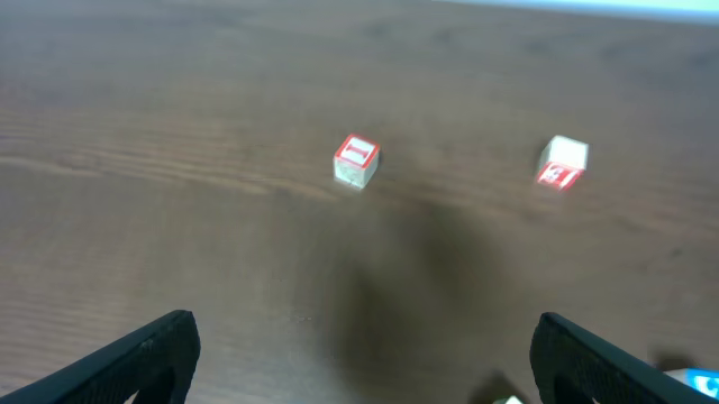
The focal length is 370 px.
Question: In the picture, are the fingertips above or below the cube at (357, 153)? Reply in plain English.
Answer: In the picture, the fingertips are below the cube at (357, 153).

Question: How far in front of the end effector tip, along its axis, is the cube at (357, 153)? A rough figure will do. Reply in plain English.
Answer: Along the tool axis, the cube at (357, 153) sits beyond the tool tip by 0.22 m.

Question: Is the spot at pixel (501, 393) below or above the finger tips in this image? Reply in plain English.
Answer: In the image, the spot at pixel (501, 393) is below the finger tips.

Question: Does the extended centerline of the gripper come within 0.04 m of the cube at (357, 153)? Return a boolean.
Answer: true

